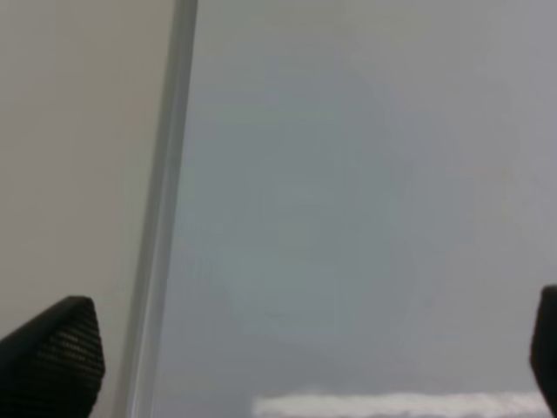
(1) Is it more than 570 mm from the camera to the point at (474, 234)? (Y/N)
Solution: N
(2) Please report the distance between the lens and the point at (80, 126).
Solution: 442 mm
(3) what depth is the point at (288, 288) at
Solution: 359 mm
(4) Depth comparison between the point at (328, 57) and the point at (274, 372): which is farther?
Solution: The point at (328, 57)
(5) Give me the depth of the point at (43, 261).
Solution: 373 mm
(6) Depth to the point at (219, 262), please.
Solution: 372 mm
